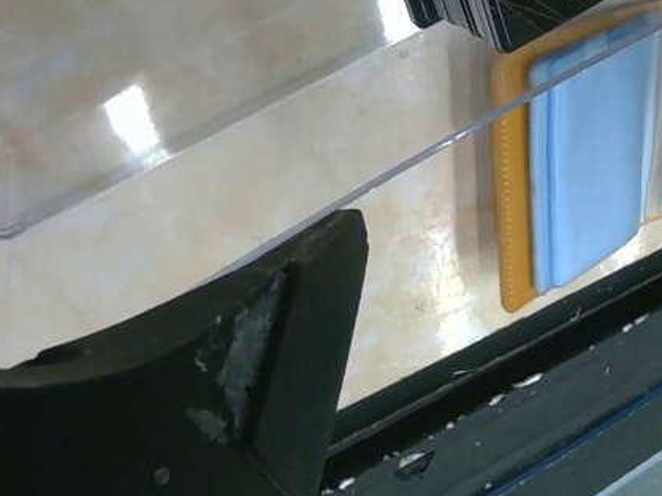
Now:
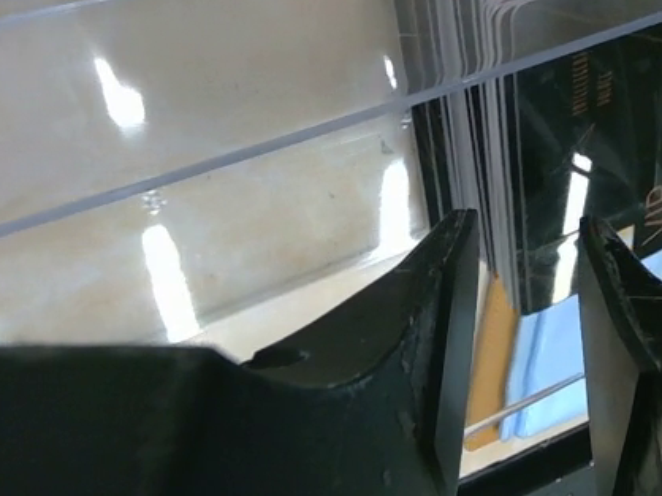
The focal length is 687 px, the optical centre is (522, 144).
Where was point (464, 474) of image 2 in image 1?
[491, 330]
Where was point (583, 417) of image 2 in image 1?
[603, 269]
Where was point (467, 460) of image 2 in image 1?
[490, 312]
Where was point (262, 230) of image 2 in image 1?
[226, 18]
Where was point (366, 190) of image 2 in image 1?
out of view
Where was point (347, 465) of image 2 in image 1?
on the gripper
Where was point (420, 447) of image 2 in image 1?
on the gripper
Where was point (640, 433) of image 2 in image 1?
on the gripper
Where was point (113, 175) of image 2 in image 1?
out of view
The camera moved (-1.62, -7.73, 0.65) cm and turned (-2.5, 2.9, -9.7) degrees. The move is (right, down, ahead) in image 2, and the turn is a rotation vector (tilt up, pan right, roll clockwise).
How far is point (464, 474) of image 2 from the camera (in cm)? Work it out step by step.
In image 1: (491, 330)
Lens distortion: small
Without the rotation = (491, 330) rotated by (2.5, -2.9, 9.7) degrees = (428, 288)
Shift in y = 288 - 474 = -186 px
Pixels from centre = 288 - 144 = 144 px
Depth = (focal length · move down - pixels from centre · move ahead) / shift = (687 · (-7.73) - 144 · 0.65) / (-186) = (-5310.51 - 93.6) / (-186) = -5404.11 / (-186) = 29.1 cm
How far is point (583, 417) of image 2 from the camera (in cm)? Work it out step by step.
In image 1: (603, 269)
Lens distortion: small
Without the rotation = (603, 269) rotated by (2.5, -2.9, 9.7) degrees = (548, 247)
Shift in y = 247 - 417 = -170 px
Pixels from centre = 247 - 144 = 103 px
Depth = (focal length · move down - pixels from centre · move ahead) / shift = (687 · (-7.73) - 103 · 0.65) / (-170) = (-5310.51 - 66.95) / (-170) = -5377.46 / (-170) = 31.6 cm
